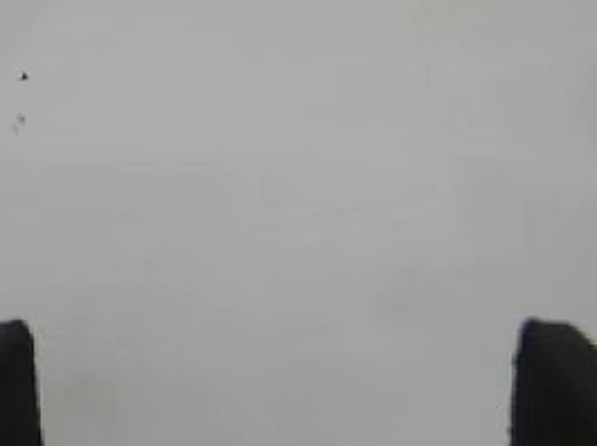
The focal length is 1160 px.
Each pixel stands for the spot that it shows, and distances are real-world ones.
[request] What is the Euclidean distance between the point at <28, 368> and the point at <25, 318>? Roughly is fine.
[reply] Approx. 10 in.
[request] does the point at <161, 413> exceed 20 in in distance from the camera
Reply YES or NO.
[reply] NO.
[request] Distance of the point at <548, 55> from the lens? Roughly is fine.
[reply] Approx. 17 in.
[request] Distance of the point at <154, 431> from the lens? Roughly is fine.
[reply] Approx. 14 in.
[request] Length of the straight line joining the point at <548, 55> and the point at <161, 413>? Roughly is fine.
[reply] Approx. 8 in.
